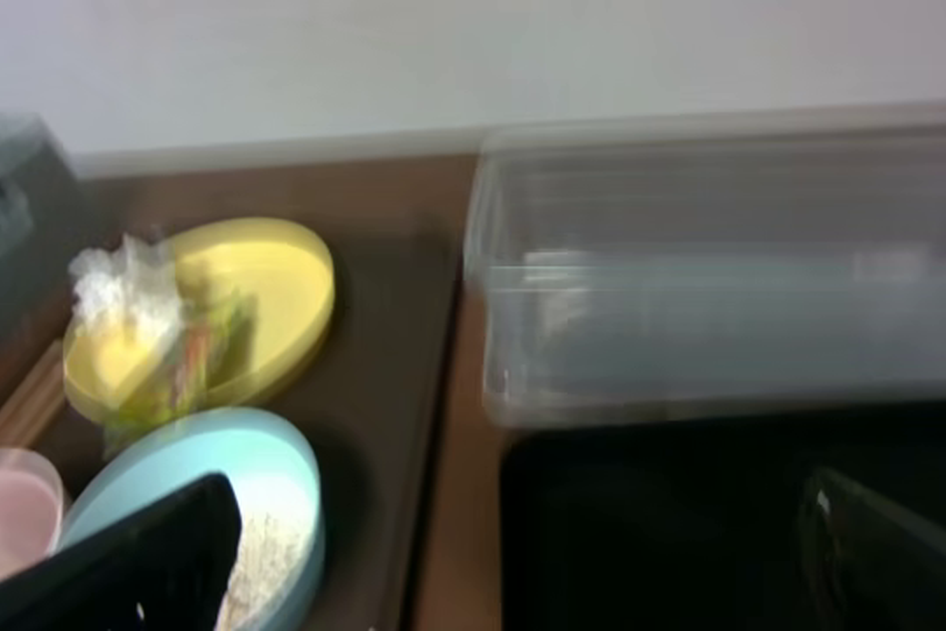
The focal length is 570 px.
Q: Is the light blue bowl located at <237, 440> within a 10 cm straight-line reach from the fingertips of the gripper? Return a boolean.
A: False
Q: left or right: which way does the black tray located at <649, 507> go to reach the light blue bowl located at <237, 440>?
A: Left.
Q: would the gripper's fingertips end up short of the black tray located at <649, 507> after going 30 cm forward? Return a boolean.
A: False
